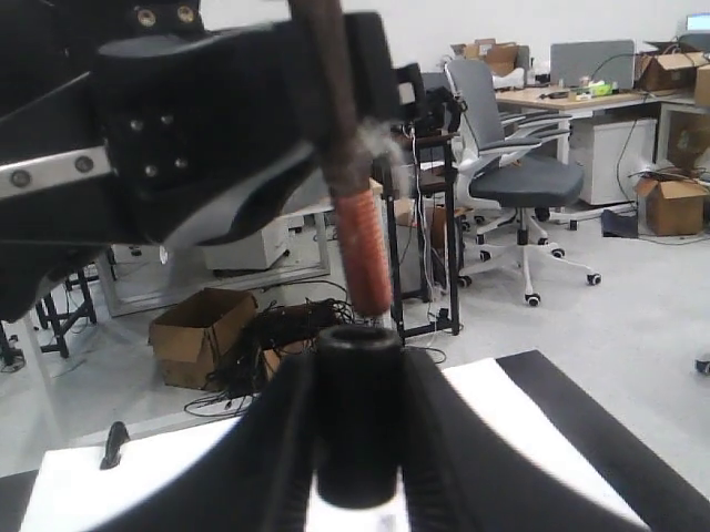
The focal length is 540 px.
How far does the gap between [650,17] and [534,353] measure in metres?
4.659

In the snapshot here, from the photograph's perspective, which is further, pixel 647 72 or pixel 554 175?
pixel 647 72

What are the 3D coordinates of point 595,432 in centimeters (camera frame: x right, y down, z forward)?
(27.7, 22.2, 63.3)

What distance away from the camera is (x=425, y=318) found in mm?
2442

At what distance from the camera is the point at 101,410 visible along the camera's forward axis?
206.7 centimetres

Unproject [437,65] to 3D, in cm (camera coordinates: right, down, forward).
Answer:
(70.0, -150.9, 466.7)

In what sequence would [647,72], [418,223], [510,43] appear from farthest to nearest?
[510,43] > [647,72] > [418,223]

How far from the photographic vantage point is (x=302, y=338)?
200.5 cm

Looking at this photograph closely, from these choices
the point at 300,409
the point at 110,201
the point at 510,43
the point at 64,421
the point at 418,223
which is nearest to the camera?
the point at 300,409

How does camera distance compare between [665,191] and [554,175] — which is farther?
[665,191]

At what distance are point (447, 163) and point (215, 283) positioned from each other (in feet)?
5.251

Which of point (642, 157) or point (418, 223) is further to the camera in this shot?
point (642, 157)

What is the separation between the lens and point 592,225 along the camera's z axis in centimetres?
340.3

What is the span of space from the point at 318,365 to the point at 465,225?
130.82 inches

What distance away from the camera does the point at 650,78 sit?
332.3cm

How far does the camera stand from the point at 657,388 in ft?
6.071

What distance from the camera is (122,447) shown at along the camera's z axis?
692 millimetres

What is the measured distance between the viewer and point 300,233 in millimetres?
3644

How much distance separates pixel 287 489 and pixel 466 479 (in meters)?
0.025

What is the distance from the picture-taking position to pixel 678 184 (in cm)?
303.2

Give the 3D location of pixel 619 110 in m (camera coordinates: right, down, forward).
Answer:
(1.653, -0.824, 3.425)

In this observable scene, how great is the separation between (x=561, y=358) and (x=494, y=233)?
1294 millimetres

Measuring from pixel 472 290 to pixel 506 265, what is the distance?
292mm
